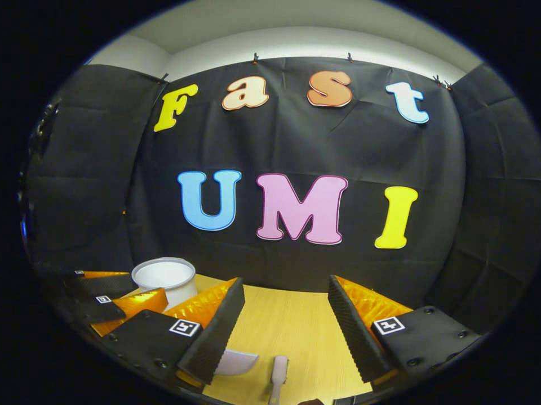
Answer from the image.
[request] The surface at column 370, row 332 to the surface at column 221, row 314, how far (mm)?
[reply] 86 millimetres
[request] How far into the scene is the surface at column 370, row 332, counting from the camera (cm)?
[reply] 5 centimetres
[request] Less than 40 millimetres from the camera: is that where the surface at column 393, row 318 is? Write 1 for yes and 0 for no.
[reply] 0
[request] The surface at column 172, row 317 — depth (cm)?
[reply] 6 centimetres
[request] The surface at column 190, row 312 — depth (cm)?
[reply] 8 centimetres
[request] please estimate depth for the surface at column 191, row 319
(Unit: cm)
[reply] 7 centimetres
